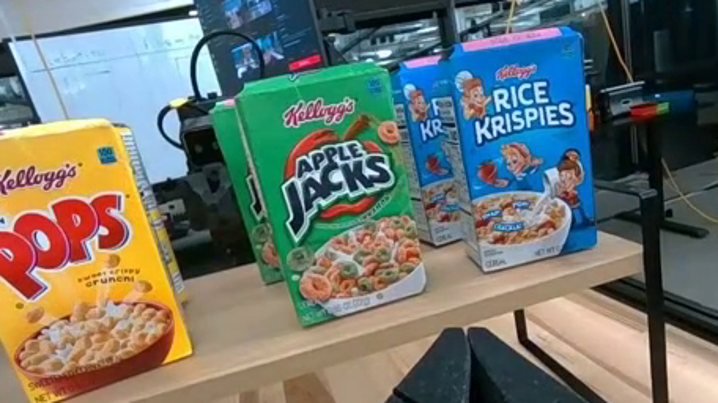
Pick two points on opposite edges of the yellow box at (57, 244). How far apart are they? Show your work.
Actual size ≈ 12.6 cm
Opposite edges: (17, 129), (105, 382)
Size in the image = sqrt((105 - 17)^2 + (382 - 129)^2) = 268 px
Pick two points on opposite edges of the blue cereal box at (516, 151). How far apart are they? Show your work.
Actual size ≈ 13.1 cm
Opposite edges: (508, 34), (525, 262)
Size in the image = sqrt((525 - 508)^2 + (262 - 34)^2) = 229 px
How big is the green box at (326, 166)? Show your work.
Actual size ≈ 12.8 cm
Opposite edges: (308, 72), (355, 312)
Size in the image = sqrt((355 - 308)^2 + (312 - 72)^2) = 245 px
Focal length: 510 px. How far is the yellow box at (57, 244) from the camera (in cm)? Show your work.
Distance = focal length * actual size / size in the image = 510 * 12.6 / 268 = 24.0 cm
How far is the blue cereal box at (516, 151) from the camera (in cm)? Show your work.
Distance = focal length * actual size / size in the image = 510 * 13.1 / 229 = 29.2 cm
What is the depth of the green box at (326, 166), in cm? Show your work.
Distance = focal length * actual size / size in the image = 510 * 12.8 / 245 = 26.6 cm
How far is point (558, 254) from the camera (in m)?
0.318
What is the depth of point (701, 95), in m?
4.276
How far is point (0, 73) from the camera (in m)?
3.041
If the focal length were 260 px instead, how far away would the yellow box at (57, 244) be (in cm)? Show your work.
Distance = focal length * actual size / size in the image = 260 * 12.6 / 268 = 12.2 cm
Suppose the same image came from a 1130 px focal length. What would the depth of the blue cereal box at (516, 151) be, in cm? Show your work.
Distance = focal length * actual size / size in the image = 1130 * 13.1 / 229 = 64.6 cm
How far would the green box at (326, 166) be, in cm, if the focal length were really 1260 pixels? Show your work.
Distance = focal length * actual size / size in the image = 1260 * 12.8 / 245 = 65.8 cm
